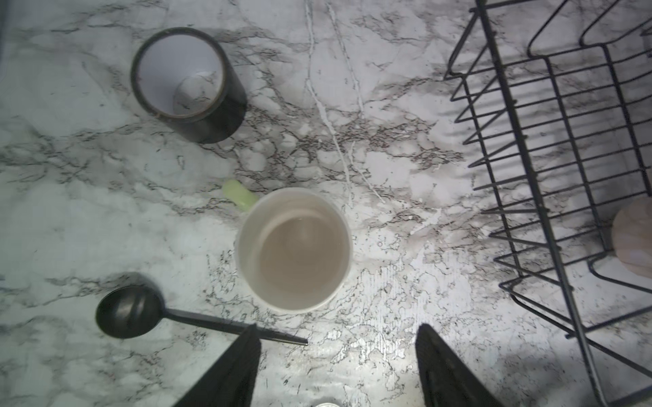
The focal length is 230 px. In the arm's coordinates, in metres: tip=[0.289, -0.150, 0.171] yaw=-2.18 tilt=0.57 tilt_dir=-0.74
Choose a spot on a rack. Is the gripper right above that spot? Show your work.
Rack: at (555, 113)
Going straight down, the gripper lands at: (325, 296)
Gap right in the image ≈ 0.306 m
Gap up in the image ≈ 0.187 m
Image right, in the arm's axes = (cos(yaw), sin(yaw)) = (cos(-2.18), sin(-2.18)) = (-0.572, -0.820)
Image up, in the arm's axes = (-sin(yaw), cos(yaw)) = (0.820, -0.572)
Move = gap right × image right + gap up × image up = 0.306 × (-0.572, -0.820) + 0.187 × (0.820, -0.572) = (-0.022, -0.358) m
Target = tip + move = (0.289, -0.150) + (-0.022, -0.358) = (0.267, -0.508) m
Distance to move = √((-0.022)² + (-0.358)²) = 0.359 m
Lined up (within 0.02 m)? 0.359 ≥ 0.02, so no
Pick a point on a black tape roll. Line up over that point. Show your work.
Black tape roll: at (180, 60)
Going straight down, the gripper lands at: (325, 296)
Gap right in the image ≈ -0.153 m
Gap up in the image ≈ 0.218 m
Image right, in the arm's axes = (cos(yaw), sin(yaw)) = (cos(-2.18), sin(-2.18)) = (-0.572, -0.820)
Image up, in the arm's axes = (-sin(yaw), cos(yaw)) = (0.820, -0.572)
Move = gap right × image right + gap up × image up = -0.153 × (-0.572, -0.820) + 0.218 × (0.820, -0.572) = (0.266, 0.001) m
Target = tip + move = (0.289, -0.150) + (0.266, 0.001) = (0.555, -0.149) m
Distance to move = √(0.266² + 0.001²) = 0.266 m
Already lined up (within 0.02 m)? 0.266 ≥ 0.02, so no
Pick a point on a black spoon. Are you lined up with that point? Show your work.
Black spoon: at (132, 310)
Going straight down, the gripper lands at: (325, 296)
Gap right in the image ≈ -0.186 m
Gap up in the image ≈ -0.027 m
Image right, in the arm's axes = (cos(yaw), sin(yaw)) = (cos(-2.18), sin(-2.18)) = (-0.572, -0.820)
Image up, in the arm's axes = (-sin(yaw), cos(yaw)) = (0.820, -0.572)
Move = gap right × image right + gap up × image up = -0.186 × (-0.572, -0.820) + (-0.027) × (0.820, -0.572) = (0.084, 0.168) m
Target = tip + move = (0.289, -0.150) + (0.084, 0.168) = (0.373, 0.018) m
Distance to move = √(0.084² + 0.168²) = 0.188 m
Lined up (within 0.02 m)? 0.188 ≥ 0.02, so no
